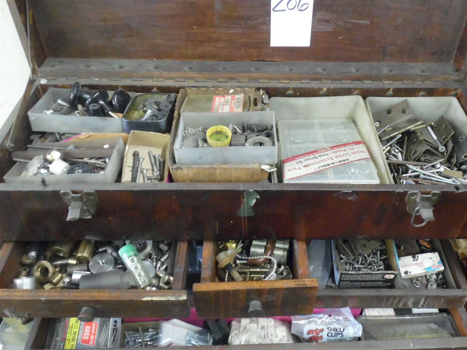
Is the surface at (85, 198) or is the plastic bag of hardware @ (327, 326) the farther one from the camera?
the plastic bag of hardware @ (327, 326)

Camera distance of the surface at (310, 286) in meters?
0.45 m

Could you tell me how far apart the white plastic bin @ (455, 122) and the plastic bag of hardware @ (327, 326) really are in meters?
0.29 m

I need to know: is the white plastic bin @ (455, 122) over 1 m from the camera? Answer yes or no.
no

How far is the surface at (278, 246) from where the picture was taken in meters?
0.54 m

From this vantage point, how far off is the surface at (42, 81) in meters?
0.57 m

